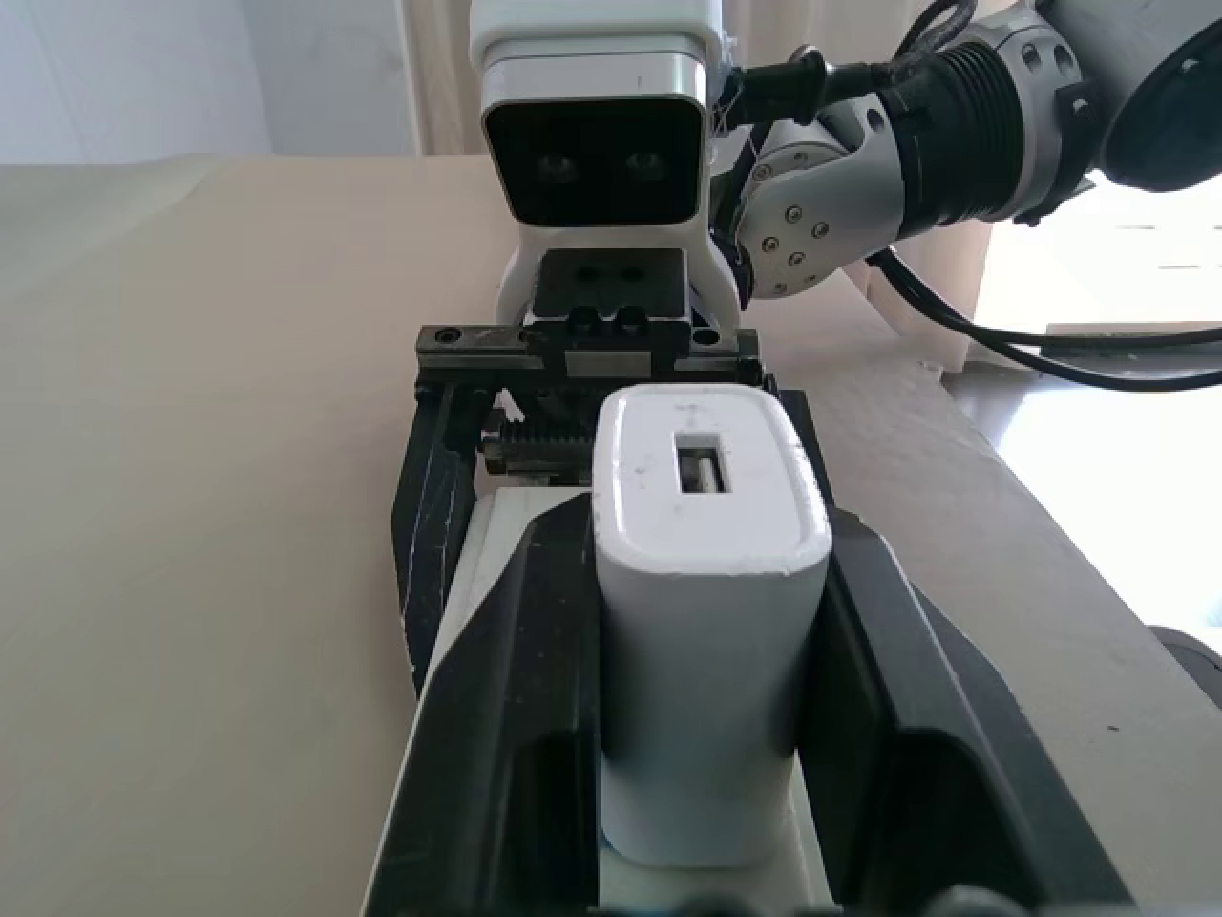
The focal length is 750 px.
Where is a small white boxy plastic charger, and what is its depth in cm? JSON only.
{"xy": [703, 612], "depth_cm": 6.8}
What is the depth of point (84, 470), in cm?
23.7
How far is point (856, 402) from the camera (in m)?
0.268
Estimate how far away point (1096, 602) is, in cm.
18.3
